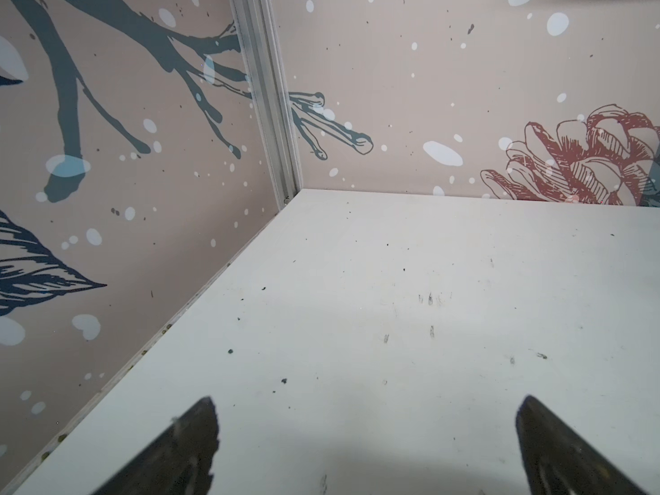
Pixel x=338, y=264 vs pixel x=447, y=288: is the first one farther from the camera?
yes
What distance is pixel x=22, y=371 from the camera at? No need to be exact.
approximately 27 cm
Measure pixel x=196, y=36 to pixel x=83, y=316, straight line. No need to be exact.
approximately 31 cm
Of the two, pixel x=196, y=36 and pixel x=83, y=316, which is closest to the camera?
pixel x=83, y=316
what depth is pixel x=6, y=281 at
No need to be exact.
approximately 25 cm
Tell me how far into the scene pixel x=452, y=11 sits, measured from the camera. No need to be exact.
approximately 37 cm
